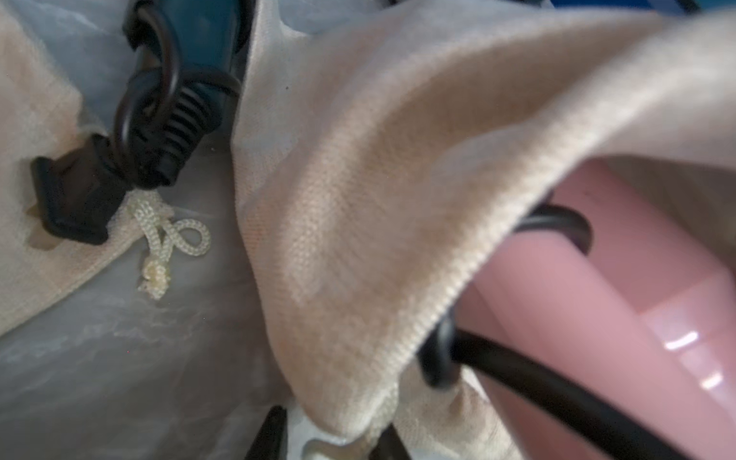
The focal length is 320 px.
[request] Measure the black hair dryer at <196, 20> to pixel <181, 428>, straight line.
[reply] 133 millimeters
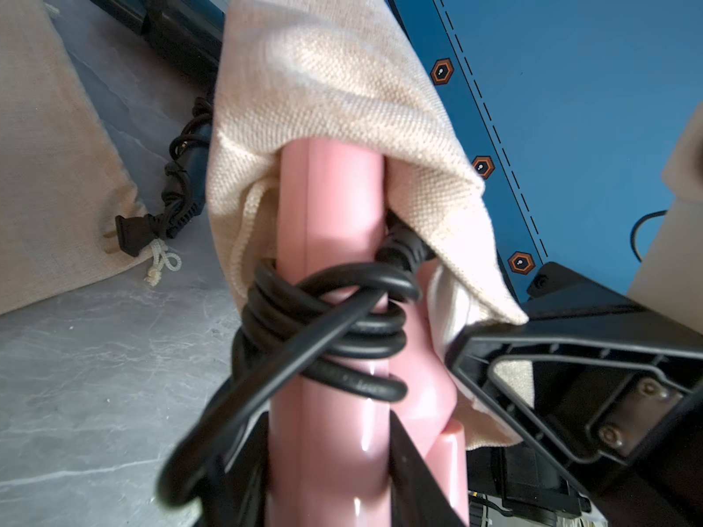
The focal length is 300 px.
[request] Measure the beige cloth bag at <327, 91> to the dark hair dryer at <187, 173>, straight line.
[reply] 201 millimeters
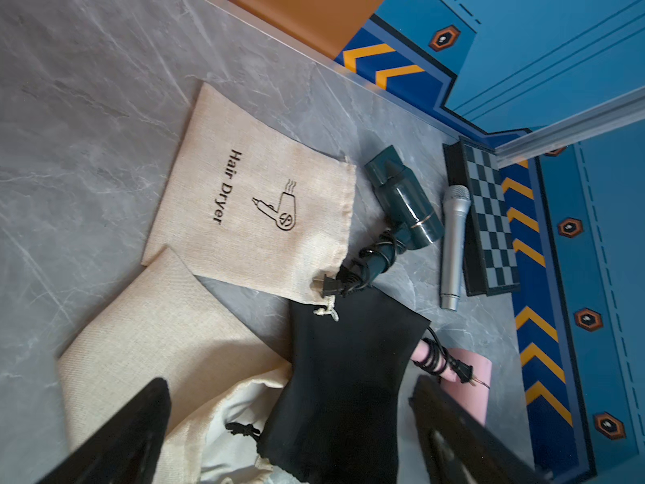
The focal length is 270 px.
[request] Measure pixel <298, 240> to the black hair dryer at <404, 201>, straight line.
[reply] 189 millimeters
